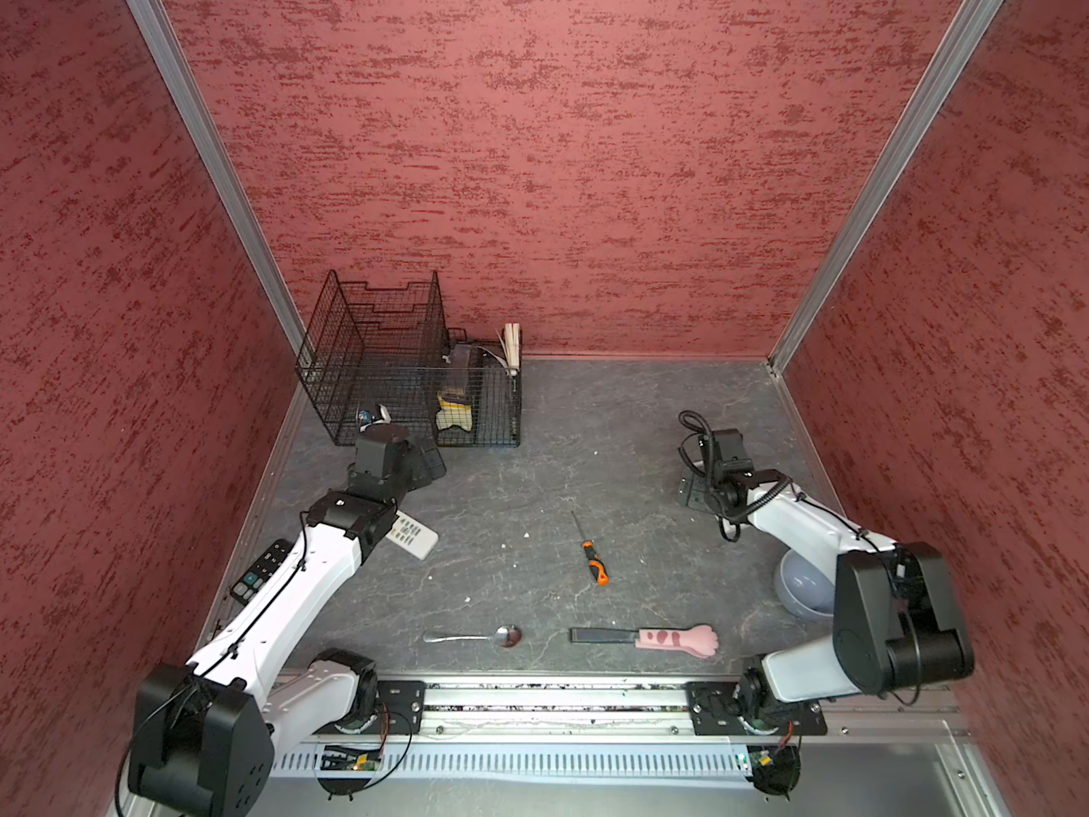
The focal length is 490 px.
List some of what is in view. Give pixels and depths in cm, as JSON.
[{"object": "orange black screwdriver", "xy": [598, 570], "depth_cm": 86.9}, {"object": "pink cat paw tool", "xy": [702, 640], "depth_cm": 79.4}, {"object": "metal spoon", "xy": [510, 636], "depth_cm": 79.8}, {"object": "wooden sticks in rack", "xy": [511, 337], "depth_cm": 98.9}]
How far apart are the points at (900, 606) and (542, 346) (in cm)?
91.3
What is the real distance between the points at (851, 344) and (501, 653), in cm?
91.5
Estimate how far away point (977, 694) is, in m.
0.726
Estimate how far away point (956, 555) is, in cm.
76.4
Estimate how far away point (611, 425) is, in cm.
111.0
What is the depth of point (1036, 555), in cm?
64.6
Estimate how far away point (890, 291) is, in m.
0.908
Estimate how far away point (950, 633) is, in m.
0.446
